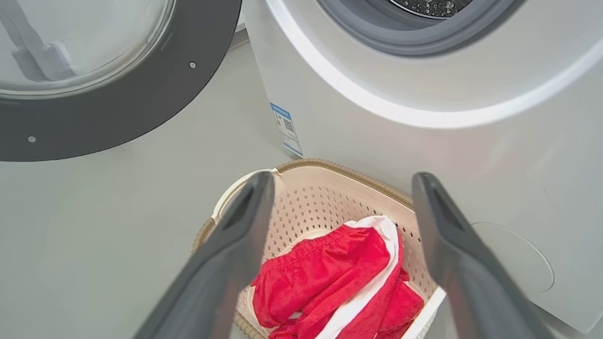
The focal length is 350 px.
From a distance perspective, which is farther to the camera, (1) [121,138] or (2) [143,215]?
(2) [143,215]

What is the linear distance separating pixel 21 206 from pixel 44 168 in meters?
0.146

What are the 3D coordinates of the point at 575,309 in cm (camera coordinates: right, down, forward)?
(32.2, 16.6, 37.9)

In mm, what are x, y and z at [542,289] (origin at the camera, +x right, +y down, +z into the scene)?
(293, 147, 400)

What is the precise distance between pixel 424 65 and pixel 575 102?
157mm

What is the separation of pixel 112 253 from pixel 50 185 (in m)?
0.347

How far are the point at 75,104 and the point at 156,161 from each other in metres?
0.474

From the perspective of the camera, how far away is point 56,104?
0.410m

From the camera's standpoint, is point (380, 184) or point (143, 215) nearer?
point (380, 184)

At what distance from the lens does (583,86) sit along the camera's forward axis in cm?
25.1

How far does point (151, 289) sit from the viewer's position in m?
0.599

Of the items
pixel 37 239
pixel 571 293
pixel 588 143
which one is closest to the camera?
pixel 588 143

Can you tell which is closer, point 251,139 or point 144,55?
point 144,55

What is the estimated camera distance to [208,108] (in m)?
1.027

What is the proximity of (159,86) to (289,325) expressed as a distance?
0.343 metres

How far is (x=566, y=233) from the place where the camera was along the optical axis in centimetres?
33.2

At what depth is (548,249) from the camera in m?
0.360

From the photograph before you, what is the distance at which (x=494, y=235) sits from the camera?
1.346 feet

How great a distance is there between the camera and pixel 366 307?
0.398 metres

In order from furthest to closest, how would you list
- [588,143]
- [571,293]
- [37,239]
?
[37,239] > [571,293] > [588,143]

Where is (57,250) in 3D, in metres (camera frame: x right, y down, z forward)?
(-0.476, 0.158, 0.710)

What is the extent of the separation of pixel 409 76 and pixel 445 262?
0.355m

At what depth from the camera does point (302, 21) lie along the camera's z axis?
0.498 m
